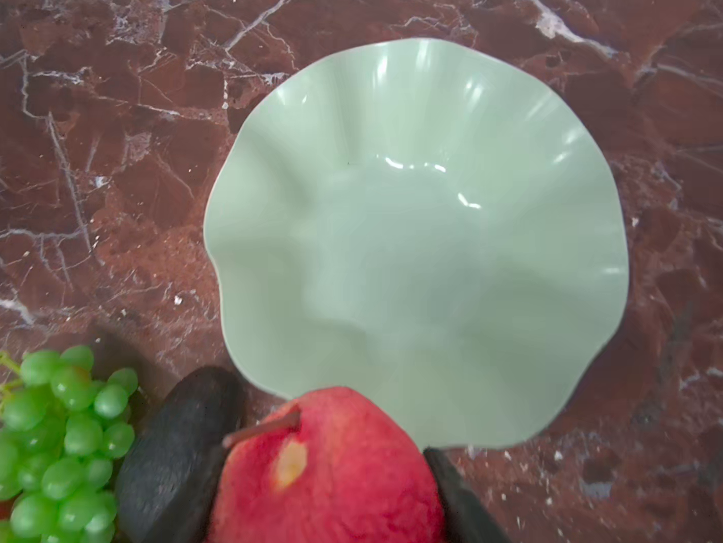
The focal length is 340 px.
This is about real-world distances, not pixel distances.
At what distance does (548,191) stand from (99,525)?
31.7 centimetres

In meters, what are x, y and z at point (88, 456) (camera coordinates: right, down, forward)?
(-0.159, 0.100, 0.183)

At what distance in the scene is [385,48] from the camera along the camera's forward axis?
0.734 ft

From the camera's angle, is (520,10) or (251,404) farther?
(520,10)

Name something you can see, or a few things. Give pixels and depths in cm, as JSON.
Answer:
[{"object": "red apple", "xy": [321, 504], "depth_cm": 6.5}, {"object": "fruit bowl", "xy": [416, 234], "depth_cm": 25.2}]

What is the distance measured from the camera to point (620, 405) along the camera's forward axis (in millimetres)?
237

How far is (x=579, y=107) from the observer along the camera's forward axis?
286 mm

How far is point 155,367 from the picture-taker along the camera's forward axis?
0.761ft

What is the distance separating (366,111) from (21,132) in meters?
0.312

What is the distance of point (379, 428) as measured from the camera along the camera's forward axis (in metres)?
0.080

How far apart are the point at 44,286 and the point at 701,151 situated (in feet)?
1.645

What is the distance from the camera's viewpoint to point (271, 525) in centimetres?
6.5

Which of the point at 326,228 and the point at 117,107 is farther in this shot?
the point at 117,107

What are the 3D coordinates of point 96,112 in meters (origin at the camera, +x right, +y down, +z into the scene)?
(-0.237, -0.133, 0.279)

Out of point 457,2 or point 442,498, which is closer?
point 442,498

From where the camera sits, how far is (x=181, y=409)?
18.1 cm

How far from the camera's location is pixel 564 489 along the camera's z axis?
22.5 cm

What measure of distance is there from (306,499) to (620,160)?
0.311 metres
